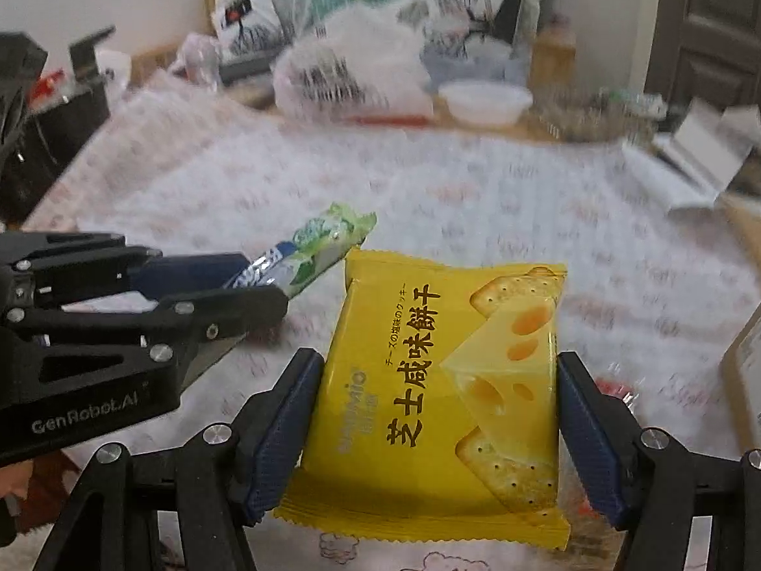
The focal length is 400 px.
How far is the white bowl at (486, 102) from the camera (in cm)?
57.3
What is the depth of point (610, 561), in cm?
13.7
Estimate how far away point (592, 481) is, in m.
0.075
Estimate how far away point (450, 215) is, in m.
0.364
